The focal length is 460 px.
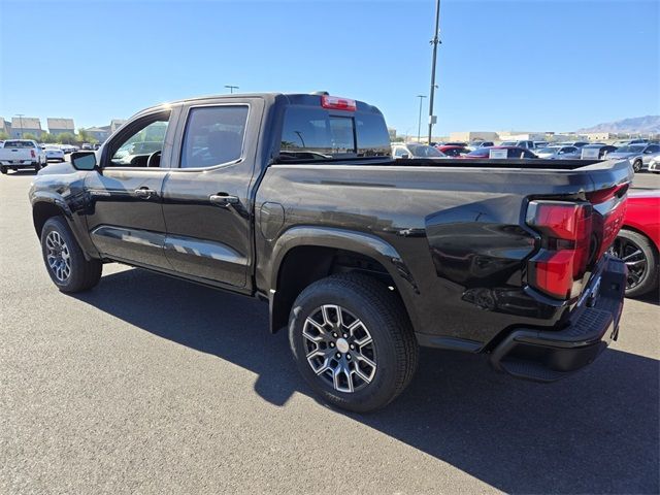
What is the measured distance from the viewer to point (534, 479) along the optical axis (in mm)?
2293

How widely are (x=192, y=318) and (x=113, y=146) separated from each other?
1740 millimetres

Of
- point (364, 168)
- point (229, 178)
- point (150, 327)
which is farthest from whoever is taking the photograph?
point (150, 327)

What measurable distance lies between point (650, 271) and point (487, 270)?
3.31 metres

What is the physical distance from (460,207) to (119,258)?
11.1 feet

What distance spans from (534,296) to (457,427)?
3.44 ft

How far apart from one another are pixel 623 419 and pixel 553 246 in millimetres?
1485

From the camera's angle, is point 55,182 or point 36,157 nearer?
point 55,182

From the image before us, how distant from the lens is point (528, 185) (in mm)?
2061

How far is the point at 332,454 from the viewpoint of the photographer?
2.48 meters

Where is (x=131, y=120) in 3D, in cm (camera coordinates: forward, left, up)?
(401, 174, 112)

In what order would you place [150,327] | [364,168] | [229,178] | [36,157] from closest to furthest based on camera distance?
[364,168]
[229,178]
[150,327]
[36,157]

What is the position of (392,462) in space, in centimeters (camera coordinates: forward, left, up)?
(242, -33, -114)

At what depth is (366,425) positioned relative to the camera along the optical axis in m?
2.74

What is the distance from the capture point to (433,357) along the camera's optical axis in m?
3.58

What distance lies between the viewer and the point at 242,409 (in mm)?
2871

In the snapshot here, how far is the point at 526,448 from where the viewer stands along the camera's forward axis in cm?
252

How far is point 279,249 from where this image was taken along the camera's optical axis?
2.93 metres

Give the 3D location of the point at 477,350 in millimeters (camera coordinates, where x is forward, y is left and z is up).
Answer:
(2373, -768, -533)

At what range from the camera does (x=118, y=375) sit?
326cm

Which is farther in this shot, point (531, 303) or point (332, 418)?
point (332, 418)

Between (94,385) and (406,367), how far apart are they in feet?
7.01

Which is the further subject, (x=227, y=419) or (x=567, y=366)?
(x=227, y=419)
